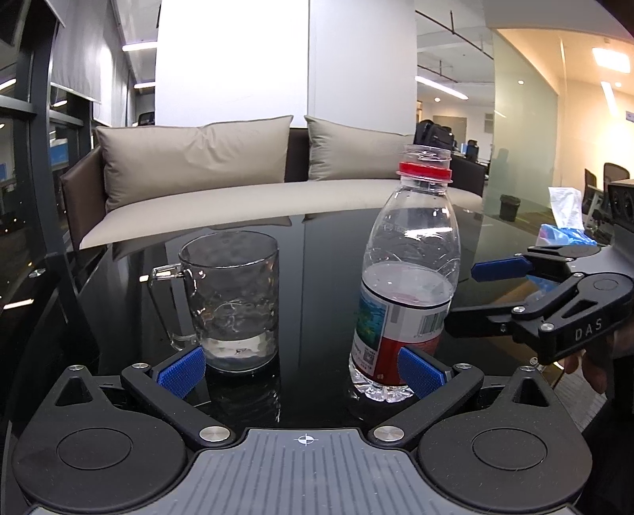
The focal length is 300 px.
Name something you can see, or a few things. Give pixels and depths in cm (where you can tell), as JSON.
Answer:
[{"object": "glossy black tabletop", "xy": [317, 246], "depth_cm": 50.6}, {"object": "beige cushioned bench", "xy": [222, 198], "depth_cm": 101.1}, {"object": "handle", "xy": [157, 304]}, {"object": "red label", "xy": [404, 301], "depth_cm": 16.5}]

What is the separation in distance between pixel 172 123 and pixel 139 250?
1.142 meters

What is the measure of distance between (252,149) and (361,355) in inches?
49.57

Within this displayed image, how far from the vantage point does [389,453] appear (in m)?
0.054

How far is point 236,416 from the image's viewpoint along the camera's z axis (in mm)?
185

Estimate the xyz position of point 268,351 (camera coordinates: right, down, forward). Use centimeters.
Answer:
(-2.8, 5.8, 21.7)

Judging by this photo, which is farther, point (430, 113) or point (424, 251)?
point (430, 113)

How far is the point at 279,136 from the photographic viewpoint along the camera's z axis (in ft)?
4.356

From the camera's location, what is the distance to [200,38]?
1113 mm

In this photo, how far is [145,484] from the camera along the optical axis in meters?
0.041

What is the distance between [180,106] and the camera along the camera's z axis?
48.98 inches

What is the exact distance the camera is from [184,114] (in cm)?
127.3

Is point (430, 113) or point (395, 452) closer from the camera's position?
point (395, 452)

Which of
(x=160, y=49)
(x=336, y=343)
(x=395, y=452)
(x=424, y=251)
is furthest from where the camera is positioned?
(x=160, y=49)

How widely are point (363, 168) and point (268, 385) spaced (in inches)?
61.82

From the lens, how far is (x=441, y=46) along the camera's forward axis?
3010 millimetres

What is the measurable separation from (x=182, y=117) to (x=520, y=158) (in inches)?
135.01

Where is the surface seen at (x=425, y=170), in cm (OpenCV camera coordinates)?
(6.7, -5.7, 14.8)
